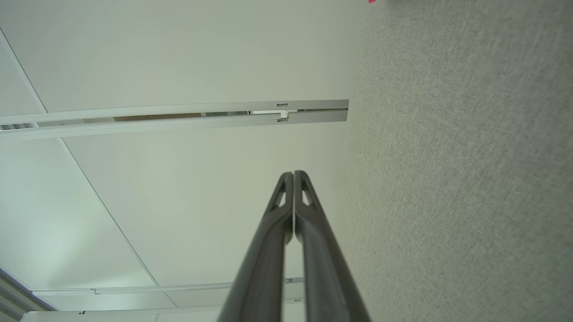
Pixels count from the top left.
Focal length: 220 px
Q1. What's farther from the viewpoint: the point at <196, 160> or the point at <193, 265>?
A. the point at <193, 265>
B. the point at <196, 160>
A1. A

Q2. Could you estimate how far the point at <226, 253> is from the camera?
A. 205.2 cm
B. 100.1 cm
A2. B

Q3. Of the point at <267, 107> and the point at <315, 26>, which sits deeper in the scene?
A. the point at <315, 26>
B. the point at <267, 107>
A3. B

